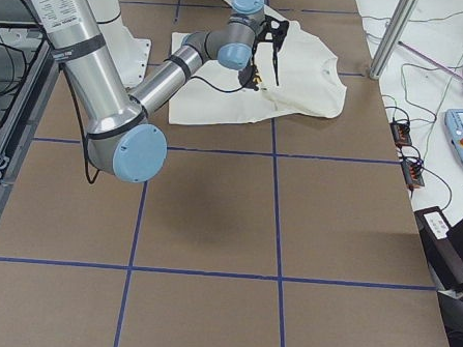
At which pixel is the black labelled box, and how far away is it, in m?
(450, 266), 1.075 m
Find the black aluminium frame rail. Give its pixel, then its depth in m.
(21, 78), 2.454 m
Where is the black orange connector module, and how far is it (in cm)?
(401, 133), 137.9 cm
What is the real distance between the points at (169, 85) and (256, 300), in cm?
58.5
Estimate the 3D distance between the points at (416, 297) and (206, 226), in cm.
57.2
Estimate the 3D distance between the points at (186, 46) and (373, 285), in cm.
78.9
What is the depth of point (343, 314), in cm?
95.5
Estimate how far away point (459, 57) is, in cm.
166.4
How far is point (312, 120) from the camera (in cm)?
132.0
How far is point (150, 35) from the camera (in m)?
1.592
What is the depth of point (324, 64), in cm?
148.4
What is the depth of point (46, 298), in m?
0.975
